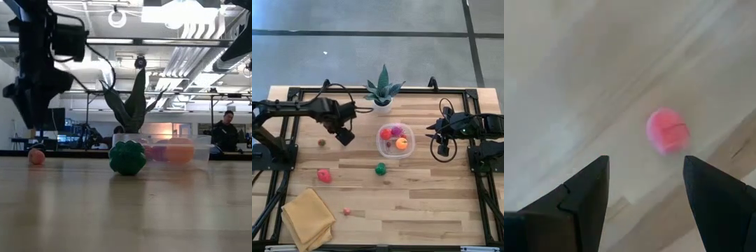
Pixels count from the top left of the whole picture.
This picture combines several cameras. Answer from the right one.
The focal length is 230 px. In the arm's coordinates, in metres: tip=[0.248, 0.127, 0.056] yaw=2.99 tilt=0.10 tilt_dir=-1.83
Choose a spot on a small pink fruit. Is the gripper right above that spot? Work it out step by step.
Small pink fruit: pixel (667, 131)
Going straight down, the gripper lands at: (641, 125)
Gap right in the picture: about 0.021 m
Gap up in the picture: about -0.003 m
Picture right, in the arm's axes = (cos(yaw), sin(yaw)) = (cos(2.99), sin(2.99)) = (-0.989, 0.151)
Picture up, in the arm's axes = (-sin(yaw), cos(yaw)) = (-0.151, -0.989)
Move = gap right * picture right + gap up * picture up = 0.021 * (-0.989, 0.151) + (-0.003) * (-0.151, -0.989) = (-0.020, 0.006) m
Goal = tip + move = (0.248, 0.127) + (-0.020, 0.006) = (0.228, 0.133) m
Length of the move = sqrt((-0.020)^2 + 0.006^2) = 0.021 m
Lined up (within 0.02 m)? 0.021 >= 0.02, so no
